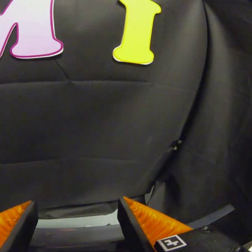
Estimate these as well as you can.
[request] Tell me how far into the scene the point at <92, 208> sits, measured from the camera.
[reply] 0.899 m.
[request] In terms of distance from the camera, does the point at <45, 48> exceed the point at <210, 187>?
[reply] No.
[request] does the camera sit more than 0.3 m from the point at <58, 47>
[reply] Yes.
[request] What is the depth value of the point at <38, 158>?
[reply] 0.558 m.
